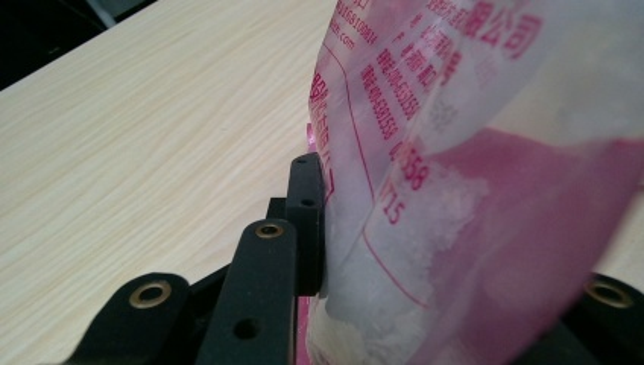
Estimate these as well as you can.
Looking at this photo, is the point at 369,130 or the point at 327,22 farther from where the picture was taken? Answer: The point at 327,22.
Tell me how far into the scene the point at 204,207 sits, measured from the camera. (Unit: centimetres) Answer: Approximately 19.4 centimetres.
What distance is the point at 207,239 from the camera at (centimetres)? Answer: Approximately 18.1 centimetres.
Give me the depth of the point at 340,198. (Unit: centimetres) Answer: Approximately 8.9 centimetres.
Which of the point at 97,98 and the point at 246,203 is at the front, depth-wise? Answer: The point at 246,203.
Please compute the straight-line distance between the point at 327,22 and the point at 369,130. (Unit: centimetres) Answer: Approximately 22.7 centimetres.
